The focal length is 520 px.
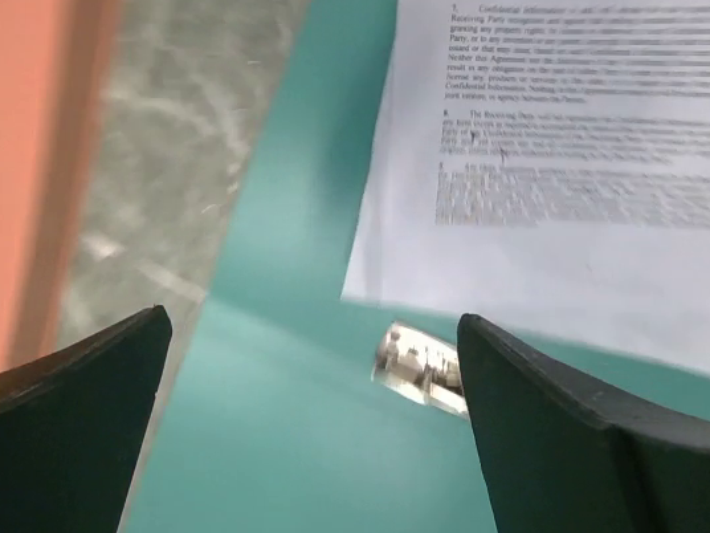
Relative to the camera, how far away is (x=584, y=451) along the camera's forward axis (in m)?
0.08

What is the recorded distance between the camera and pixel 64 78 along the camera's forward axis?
24.4 centimetres

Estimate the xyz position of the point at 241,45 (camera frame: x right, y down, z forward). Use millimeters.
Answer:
(-57, -111, 256)

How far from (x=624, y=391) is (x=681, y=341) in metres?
0.23

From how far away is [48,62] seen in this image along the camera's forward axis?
0.761 feet

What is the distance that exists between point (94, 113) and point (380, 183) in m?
0.16

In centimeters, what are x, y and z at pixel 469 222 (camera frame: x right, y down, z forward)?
(5.9, -2.3, 27.0)

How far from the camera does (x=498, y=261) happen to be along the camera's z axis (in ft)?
0.90

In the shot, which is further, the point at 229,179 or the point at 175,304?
the point at 175,304

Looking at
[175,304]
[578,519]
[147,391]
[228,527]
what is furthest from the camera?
[228,527]

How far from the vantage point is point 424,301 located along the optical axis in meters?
0.29

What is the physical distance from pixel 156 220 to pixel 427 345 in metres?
0.17

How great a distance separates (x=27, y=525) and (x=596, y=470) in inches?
3.44

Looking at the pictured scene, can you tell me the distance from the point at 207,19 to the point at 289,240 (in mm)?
120

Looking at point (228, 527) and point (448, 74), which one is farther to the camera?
point (228, 527)

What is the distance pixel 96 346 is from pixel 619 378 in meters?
0.28

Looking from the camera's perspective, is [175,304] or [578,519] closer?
[578,519]

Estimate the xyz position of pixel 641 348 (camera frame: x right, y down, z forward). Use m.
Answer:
(0.154, 0.044, 0.284)

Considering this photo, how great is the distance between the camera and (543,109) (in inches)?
9.91

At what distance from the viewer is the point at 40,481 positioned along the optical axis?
84 millimetres

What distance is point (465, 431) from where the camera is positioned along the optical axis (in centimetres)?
31.2

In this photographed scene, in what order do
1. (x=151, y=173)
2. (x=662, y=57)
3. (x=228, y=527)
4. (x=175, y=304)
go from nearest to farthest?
1. (x=662, y=57)
2. (x=151, y=173)
3. (x=175, y=304)
4. (x=228, y=527)

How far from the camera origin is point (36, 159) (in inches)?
9.71
